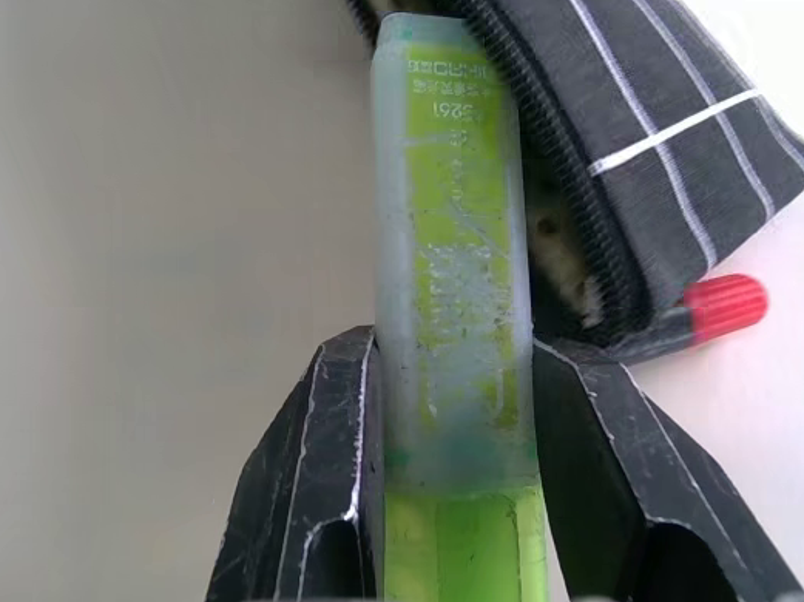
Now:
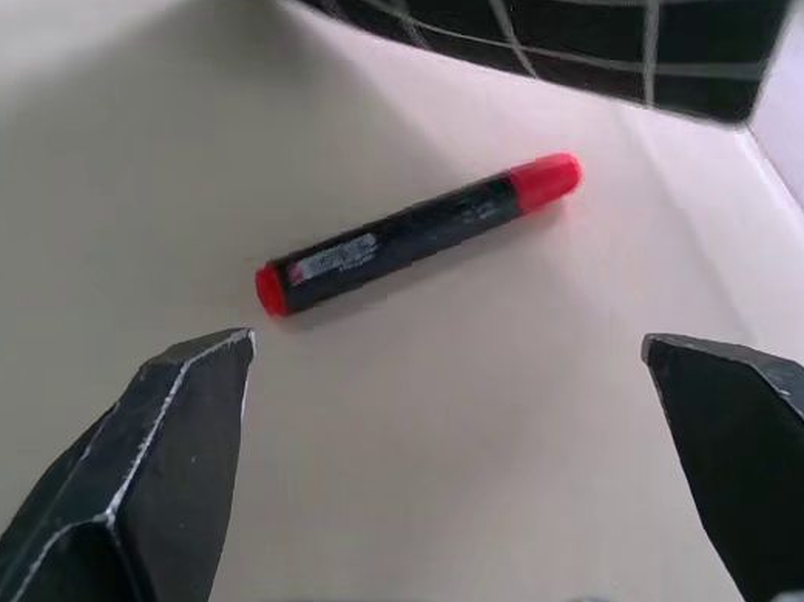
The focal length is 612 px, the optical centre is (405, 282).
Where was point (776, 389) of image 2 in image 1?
on the gripper
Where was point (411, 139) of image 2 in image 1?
hidden
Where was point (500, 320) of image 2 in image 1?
hidden
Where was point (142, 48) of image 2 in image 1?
[253, 3]
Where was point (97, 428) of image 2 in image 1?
on the gripper
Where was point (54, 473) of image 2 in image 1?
on the gripper
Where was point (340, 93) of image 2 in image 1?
hidden
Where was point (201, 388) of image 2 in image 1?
on the gripper
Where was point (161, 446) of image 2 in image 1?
on the gripper
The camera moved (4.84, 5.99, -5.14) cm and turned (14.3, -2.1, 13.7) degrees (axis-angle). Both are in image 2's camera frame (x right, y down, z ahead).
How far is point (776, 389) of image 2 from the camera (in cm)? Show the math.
Match in image 1: it moves with the camera, so can't triangulate
Depth by eye ≈ 7.0 cm
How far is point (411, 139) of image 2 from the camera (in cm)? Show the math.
Match in image 1: hidden, so can't triangulate
Depth by eye ≈ 20.6 cm
